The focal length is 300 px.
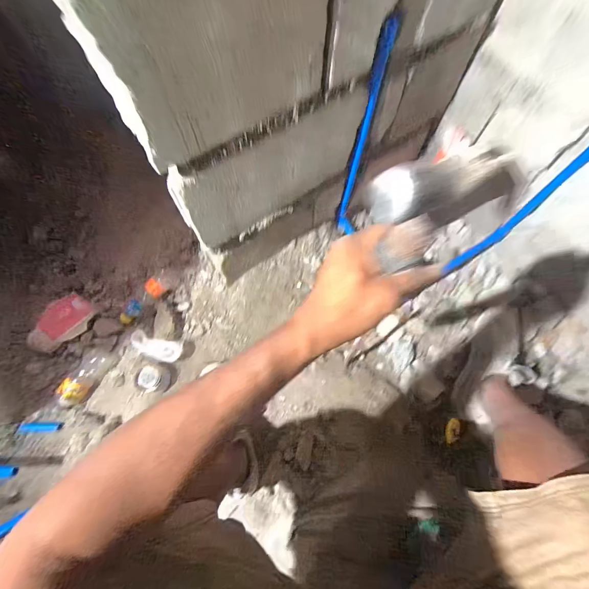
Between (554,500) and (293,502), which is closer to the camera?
(554,500)

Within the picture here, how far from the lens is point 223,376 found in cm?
23.7

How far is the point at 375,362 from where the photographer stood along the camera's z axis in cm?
82.7

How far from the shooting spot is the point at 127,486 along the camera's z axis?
8.10 inches

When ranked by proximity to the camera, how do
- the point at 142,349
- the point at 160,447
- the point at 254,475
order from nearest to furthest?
the point at 160,447 → the point at 254,475 → the point at 142,349

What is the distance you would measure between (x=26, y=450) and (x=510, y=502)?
99.6 centimetres

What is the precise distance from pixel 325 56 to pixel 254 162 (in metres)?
0.178

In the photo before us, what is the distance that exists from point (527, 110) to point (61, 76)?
1.118m

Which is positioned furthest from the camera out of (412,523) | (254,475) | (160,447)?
(254,475)

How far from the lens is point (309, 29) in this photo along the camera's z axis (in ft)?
1.272

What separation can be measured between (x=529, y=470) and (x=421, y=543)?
28.5 centimetres

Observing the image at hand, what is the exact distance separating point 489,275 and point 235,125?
79.9 centimetres

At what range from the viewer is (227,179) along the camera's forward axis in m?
0.499

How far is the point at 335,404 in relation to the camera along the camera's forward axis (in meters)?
0.755

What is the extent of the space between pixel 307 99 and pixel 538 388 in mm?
879

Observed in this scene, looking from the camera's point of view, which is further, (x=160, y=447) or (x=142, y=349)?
(x=142, y=349)

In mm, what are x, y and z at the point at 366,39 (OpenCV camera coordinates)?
(106, -376, 448)

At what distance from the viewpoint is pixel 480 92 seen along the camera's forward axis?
0.681 metres

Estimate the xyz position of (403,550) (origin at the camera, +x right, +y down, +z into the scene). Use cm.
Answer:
(21.8, 51.5, 61.3)

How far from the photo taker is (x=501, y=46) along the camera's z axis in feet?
2.000

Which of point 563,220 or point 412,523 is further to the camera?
point 563,220

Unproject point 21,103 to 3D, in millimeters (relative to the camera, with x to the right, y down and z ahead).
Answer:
(-677, -474, 754)

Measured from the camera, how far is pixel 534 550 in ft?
1.153
